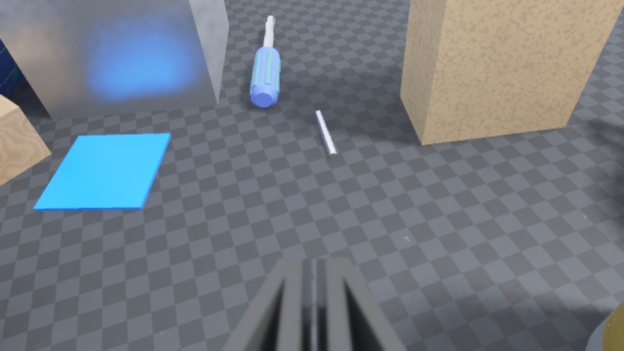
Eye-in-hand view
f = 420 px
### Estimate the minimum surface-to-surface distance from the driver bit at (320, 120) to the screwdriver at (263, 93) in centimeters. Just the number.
2.6

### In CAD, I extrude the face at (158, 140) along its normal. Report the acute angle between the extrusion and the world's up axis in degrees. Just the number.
0

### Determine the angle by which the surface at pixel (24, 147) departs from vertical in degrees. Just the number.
0

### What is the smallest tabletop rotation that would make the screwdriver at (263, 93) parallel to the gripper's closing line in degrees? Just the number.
88

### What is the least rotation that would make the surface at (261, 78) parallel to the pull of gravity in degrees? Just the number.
83

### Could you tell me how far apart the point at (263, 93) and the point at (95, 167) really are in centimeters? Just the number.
10.7

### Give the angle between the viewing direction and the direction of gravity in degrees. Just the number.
44

